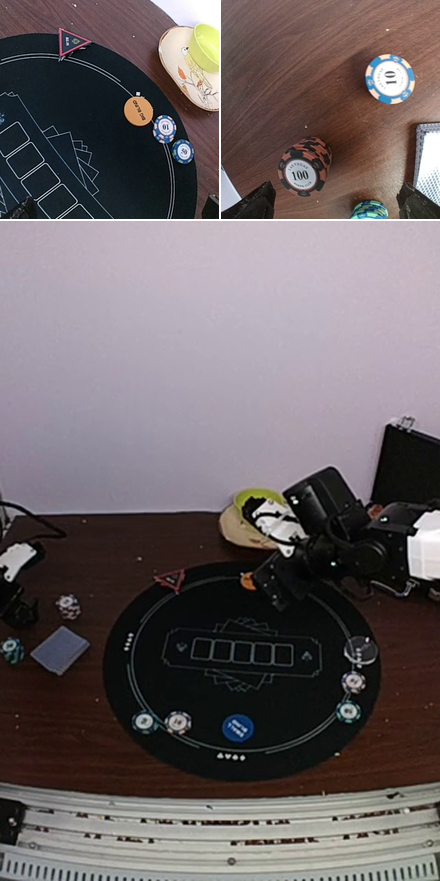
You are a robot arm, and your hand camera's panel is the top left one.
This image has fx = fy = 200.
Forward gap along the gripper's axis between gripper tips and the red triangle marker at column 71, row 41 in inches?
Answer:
10.6
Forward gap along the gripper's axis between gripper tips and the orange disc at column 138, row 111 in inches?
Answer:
8.7
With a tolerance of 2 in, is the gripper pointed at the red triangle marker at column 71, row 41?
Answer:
No
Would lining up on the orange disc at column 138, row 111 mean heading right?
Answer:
Yes
